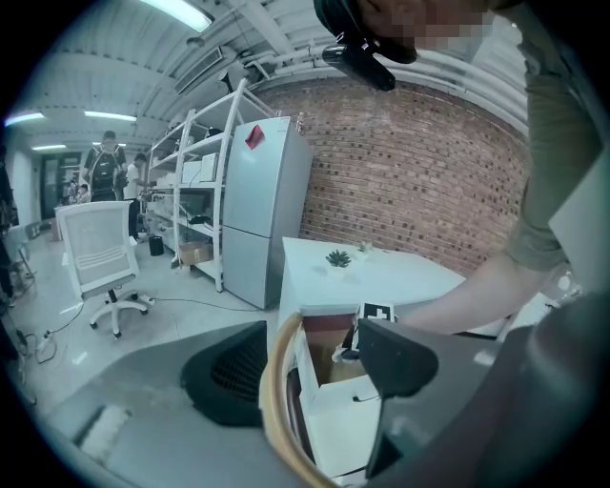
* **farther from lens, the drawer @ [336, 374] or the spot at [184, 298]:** The spot at [184, 298]
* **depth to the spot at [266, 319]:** 41 inches
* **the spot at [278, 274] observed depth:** 47 inches
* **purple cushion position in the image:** Not in the image
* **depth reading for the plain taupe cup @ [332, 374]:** Not found
